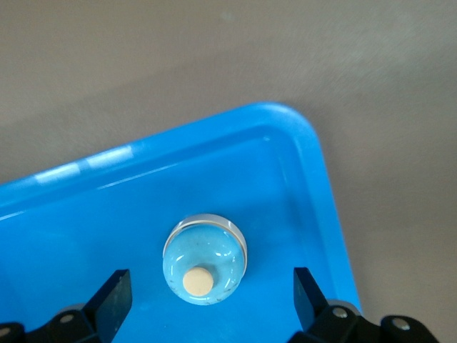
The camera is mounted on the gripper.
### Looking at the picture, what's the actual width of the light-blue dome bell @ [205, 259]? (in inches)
2.4 in

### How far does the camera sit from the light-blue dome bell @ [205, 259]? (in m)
0.184 m

